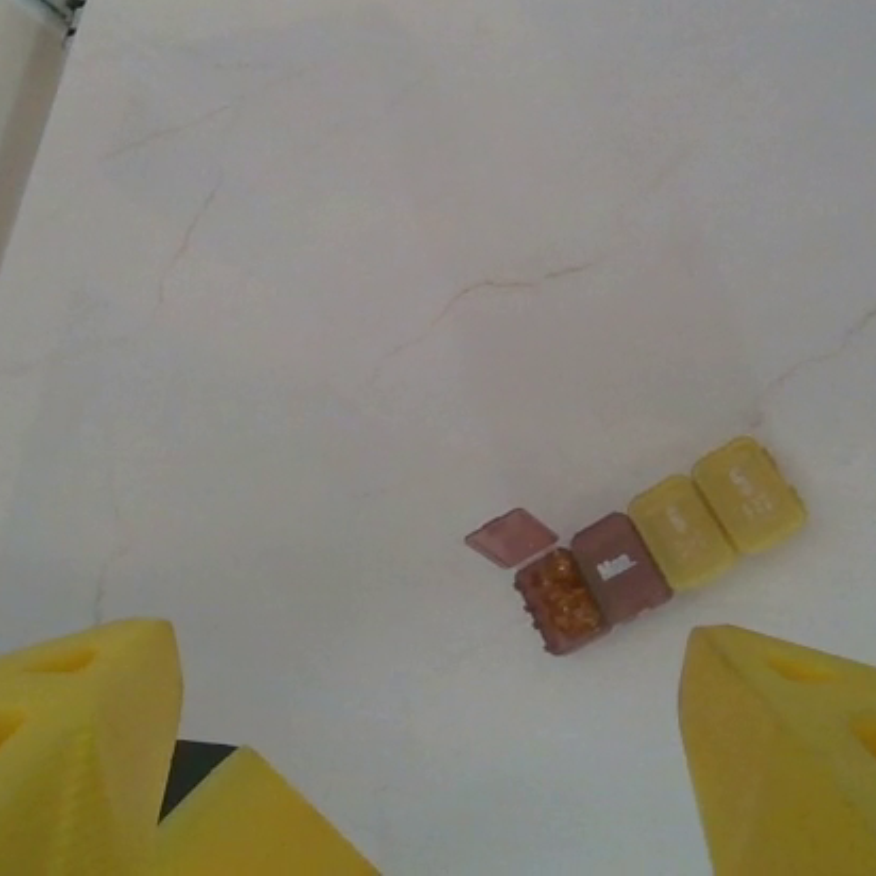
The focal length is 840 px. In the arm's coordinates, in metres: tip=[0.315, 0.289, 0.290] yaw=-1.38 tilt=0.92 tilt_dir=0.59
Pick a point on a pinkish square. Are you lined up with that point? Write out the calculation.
Pinkish square: pixel (515, 536)
Going straight down, the gripper lands at: (748, 678)
Gap right in the image ≈ -0.077 m
Gap up in the image ≈ 0.053 m
Image right, in the arm's axes = (cos(yaw), sin(yaw)) = (cos(-1.38), sin(-1.38)) = (0.190, -0.982)
Image up, in the arm's axes = (-sin(yaw), cos(yaw)) = (0.982, 0.190)
Move = gap right × image right + gap up × image up = -0.077 × (0.190, -0.982) + 0.053 × (0.982, 0.190) = (0.037, 0.086) m
Goal = tip + move = (0.315, 0.289) + (0.037, 0.086) = (0.352, 0.375) m
Distance to move = √(0.037² + 0.086²) = 0.094 m
Lined up (within 0.02 m)? 0.094 ≥ 0.02, so no
